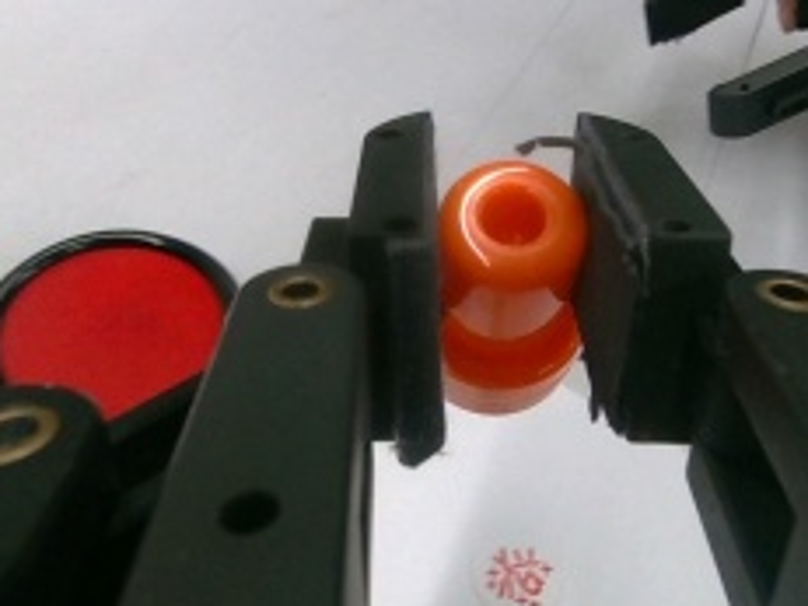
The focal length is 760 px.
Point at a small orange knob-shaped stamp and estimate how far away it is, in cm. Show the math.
Position in the image: (508, 208)
Edge pixels: (512, 162), (512, 411)
Apparent size = 411 - 162 = 249 px
Real size ≈ 3.6 cm
Distance = focal length * real size / apparent size = 760 * 3.6 / 249 = 11.0 cm
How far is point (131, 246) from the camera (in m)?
0.22
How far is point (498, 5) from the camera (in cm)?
37.5
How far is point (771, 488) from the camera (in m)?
0.08
